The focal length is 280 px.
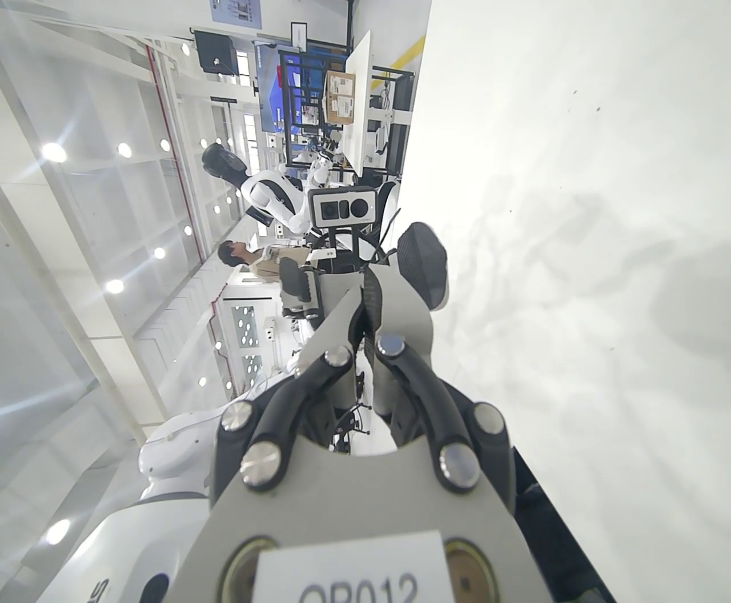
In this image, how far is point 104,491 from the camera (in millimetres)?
4026

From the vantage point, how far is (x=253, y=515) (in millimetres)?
52

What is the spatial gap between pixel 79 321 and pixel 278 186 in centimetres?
486.9

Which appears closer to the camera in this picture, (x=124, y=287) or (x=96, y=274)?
(x=96, y=274)

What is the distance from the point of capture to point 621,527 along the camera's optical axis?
0.526 ft

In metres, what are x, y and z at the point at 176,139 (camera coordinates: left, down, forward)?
(3.821, -2.956, 5.003)

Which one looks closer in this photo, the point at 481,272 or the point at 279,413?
the point at 279,413

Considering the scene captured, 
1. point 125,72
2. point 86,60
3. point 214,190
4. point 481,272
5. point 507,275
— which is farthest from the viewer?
point 214,190

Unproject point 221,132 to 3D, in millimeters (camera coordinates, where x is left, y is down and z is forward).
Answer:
(3109, -3286, 5310)

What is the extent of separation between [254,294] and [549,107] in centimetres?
612.9

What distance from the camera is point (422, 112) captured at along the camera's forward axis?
17.37 inches

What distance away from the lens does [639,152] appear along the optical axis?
0.153 m

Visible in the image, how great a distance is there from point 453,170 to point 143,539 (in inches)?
24.35

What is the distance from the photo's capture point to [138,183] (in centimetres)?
459.7

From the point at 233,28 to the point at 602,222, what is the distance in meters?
5.547

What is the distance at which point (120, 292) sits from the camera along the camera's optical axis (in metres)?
4.395

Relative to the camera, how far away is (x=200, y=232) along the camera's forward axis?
568.1 centimetres

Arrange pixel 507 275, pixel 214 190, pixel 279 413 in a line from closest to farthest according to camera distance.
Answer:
pixel 279 413
pixel 507 275
pixel 214 190

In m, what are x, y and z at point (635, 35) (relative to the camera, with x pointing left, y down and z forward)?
(-0.160, -0.153, 0.153)

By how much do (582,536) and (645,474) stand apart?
0.253ft

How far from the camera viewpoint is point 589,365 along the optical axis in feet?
0.595

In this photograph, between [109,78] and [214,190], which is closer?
[109,78]

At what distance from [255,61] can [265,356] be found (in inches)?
211.96
